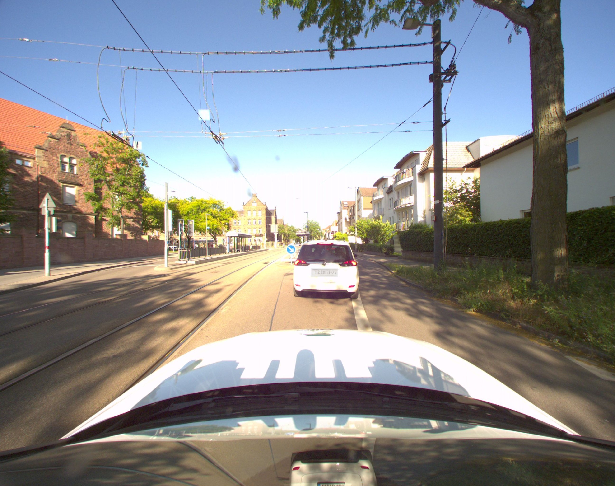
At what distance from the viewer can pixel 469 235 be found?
11.2m

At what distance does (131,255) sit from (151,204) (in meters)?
35.3

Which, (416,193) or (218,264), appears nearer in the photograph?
(218,264)

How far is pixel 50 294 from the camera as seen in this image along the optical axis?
7.60 meters

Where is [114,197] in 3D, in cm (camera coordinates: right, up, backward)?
(-2539, 566, -2954)

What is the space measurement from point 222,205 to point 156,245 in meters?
26.7

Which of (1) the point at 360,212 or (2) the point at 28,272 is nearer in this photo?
(2) the point at 28,272

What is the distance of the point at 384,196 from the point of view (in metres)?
34.8

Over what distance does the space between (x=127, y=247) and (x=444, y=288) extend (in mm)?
31025

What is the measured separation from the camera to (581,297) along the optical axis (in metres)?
4.13

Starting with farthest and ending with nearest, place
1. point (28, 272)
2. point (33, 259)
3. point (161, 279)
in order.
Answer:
1. point (33, 259)
2. point (28, 272)
3. point (161, 279)

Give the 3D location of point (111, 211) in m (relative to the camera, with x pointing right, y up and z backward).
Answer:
(-26.22, 3.85, -30.14)

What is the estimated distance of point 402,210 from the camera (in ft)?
93.7

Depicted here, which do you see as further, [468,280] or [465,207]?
[465,207]

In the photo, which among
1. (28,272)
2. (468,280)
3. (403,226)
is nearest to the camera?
(468,280)

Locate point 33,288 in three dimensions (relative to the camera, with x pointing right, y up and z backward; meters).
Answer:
(-10.60, -1.77, -8.77)

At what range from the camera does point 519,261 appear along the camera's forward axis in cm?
573

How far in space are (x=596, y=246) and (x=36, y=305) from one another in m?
15.6

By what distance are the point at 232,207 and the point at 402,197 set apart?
41.9 metres

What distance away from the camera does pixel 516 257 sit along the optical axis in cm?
572

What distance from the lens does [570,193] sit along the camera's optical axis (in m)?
11.3

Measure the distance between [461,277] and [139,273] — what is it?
15.1m

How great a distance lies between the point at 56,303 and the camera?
6.59 meters
